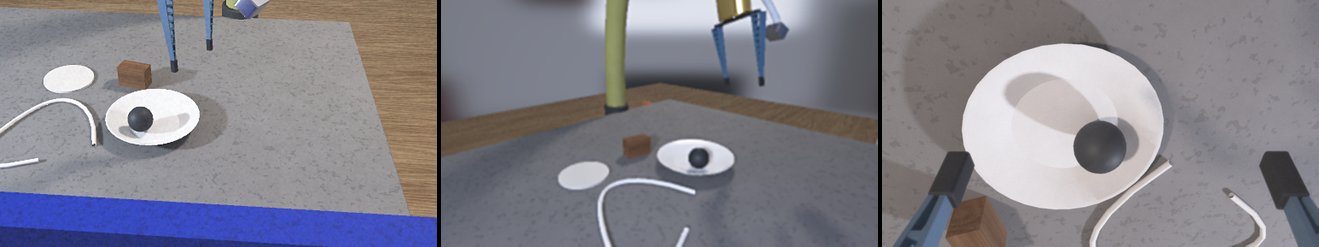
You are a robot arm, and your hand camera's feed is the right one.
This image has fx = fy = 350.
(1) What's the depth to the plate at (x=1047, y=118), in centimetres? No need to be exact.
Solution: 29 centimetres
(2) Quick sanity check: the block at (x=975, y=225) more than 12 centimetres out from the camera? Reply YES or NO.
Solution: YES
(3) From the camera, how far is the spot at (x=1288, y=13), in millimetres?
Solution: 269 millimetres
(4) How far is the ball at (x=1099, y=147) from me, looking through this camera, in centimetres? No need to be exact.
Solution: 26 centimetres
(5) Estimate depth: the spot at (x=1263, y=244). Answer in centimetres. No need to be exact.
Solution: 43 centimetres
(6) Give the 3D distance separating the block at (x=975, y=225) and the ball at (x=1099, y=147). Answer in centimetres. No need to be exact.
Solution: 13 centimetres
